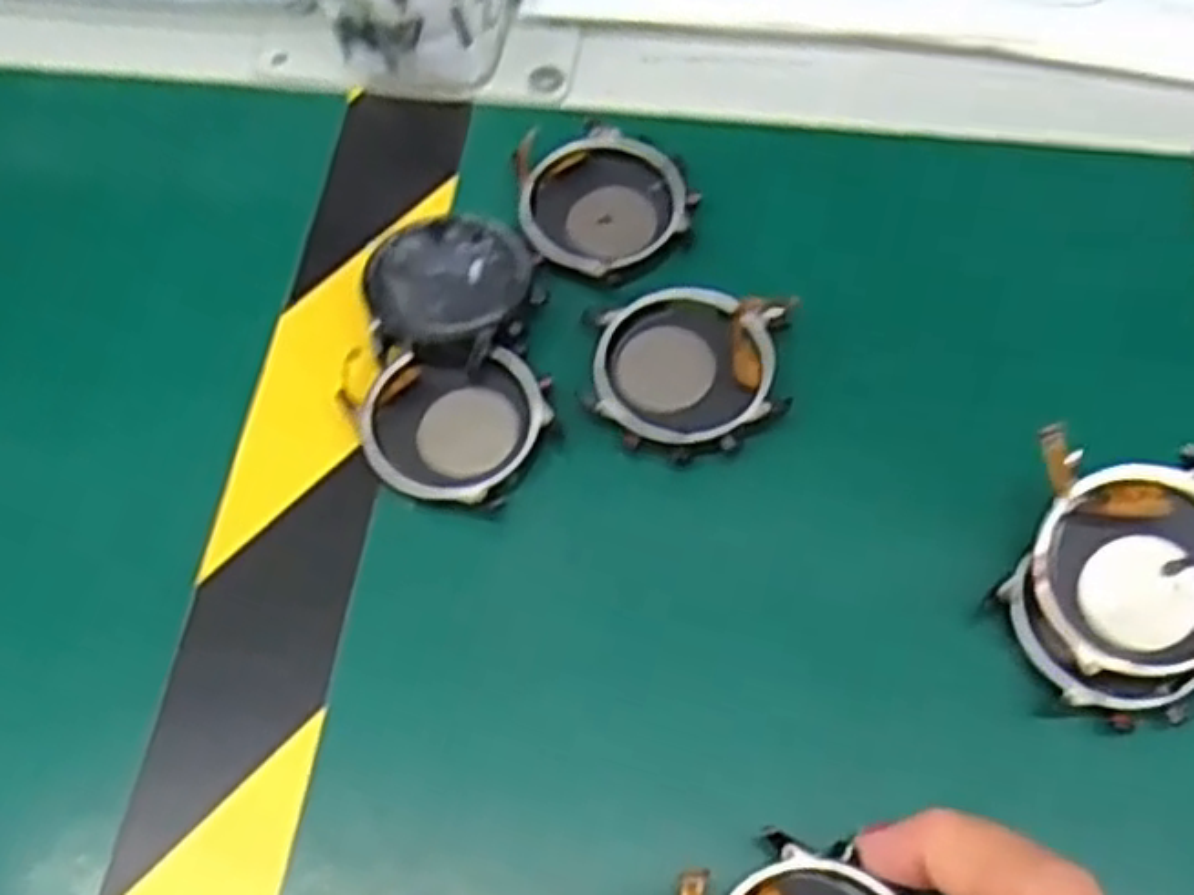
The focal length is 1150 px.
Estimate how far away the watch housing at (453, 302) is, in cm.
30.3
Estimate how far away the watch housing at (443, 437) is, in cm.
29.0
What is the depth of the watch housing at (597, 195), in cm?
32.0
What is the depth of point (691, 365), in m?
0.288
